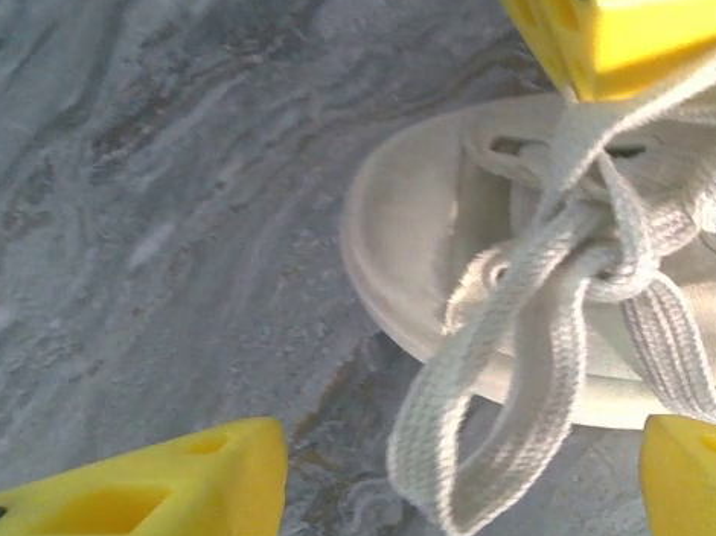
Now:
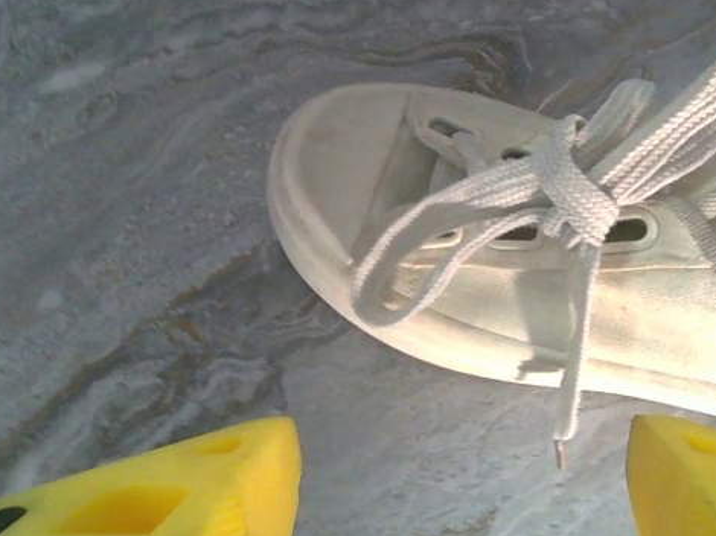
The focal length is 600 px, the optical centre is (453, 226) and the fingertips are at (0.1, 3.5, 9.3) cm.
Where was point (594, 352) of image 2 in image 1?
out of view
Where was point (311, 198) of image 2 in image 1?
[387, 270]
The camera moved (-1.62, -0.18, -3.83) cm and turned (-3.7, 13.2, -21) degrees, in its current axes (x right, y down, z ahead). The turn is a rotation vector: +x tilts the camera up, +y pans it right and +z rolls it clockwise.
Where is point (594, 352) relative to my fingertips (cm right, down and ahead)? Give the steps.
In image 1: out of view, so can't triangulate
Depth by eye ≈ 19.1 cm
Right of the camera = (x - centre x) · depth / focal length = (594 - 453) · 19.1 / 600 = 4.5 cm
Down from the camera = (y - centre y) · depth / focal length = (352 - 226) · 19.1 / 600 = 4.0 cm
From the fingertips = (right, down, depth) - fingertips = (4.5, 4.0, 19.1) - (0.1, 3.5, 9.3) = (4.4, 0.5, 9.8) cm
Between the fingers? no
